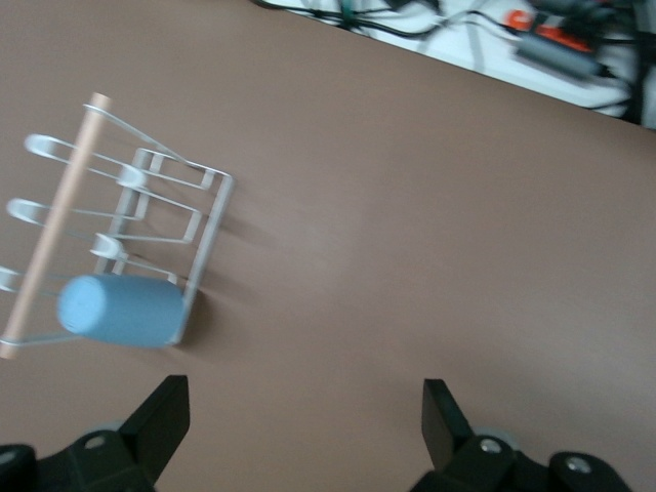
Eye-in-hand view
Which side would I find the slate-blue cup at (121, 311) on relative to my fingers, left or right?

The answer is left.

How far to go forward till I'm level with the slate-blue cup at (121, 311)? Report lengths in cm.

Around 20.9 cm forward.

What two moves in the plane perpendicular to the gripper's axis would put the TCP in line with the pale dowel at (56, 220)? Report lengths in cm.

Go 23.6 cm left and 7.2 cm up.

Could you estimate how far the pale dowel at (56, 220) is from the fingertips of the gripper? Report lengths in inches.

About 12.4 in straight-line.

